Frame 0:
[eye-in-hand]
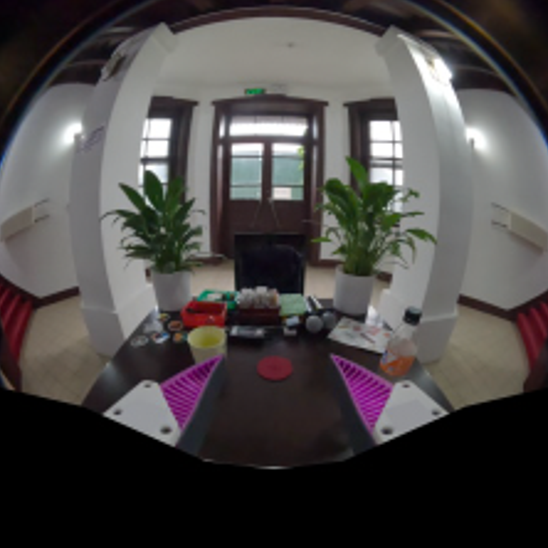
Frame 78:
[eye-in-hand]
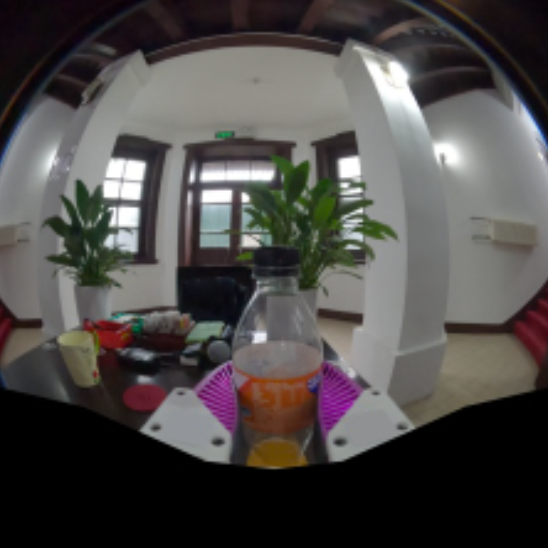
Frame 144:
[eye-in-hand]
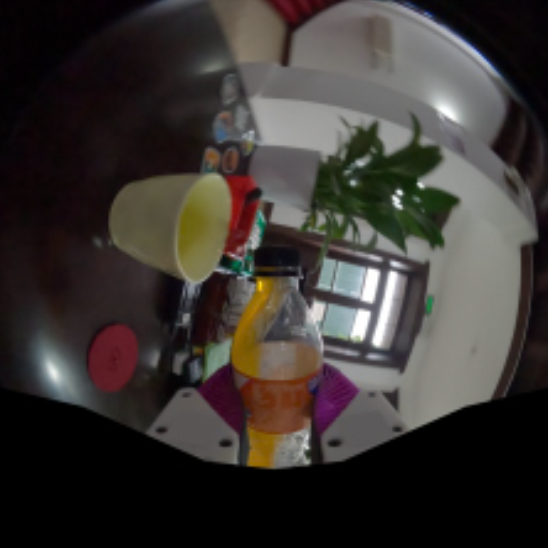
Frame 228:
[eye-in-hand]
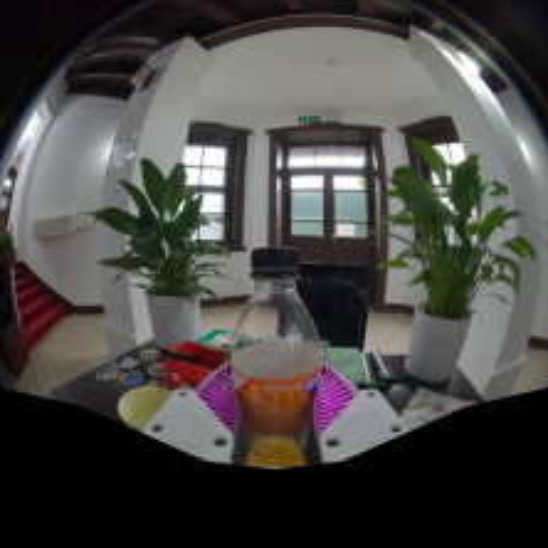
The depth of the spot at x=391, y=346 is 194 centimetres.
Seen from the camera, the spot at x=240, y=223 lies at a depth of 338 centimetres.
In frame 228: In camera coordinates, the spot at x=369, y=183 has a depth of 308 centimetres.
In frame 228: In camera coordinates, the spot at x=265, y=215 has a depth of 332 centimetres.
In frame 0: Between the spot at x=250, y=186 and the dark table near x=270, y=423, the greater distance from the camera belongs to the spot at x=250, y=186.
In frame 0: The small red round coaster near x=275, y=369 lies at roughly 50 centimetres from the camera.
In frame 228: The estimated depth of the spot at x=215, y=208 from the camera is 335 centimetres.
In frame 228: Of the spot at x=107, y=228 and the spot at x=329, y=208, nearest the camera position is the spot at x=107, y=228.
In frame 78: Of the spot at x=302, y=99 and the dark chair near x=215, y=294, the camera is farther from the spot at x=302, y=99.
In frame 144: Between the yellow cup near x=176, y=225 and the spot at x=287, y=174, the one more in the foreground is the yellow cup near x=176, y=225.
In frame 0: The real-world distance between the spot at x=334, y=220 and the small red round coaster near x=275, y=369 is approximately 347 centimetres.
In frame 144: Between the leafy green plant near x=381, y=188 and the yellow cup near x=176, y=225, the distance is 40 centimetres.
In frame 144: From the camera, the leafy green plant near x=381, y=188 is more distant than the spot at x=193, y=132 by 14 centimetres.
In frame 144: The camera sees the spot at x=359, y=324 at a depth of 345 centimetres.
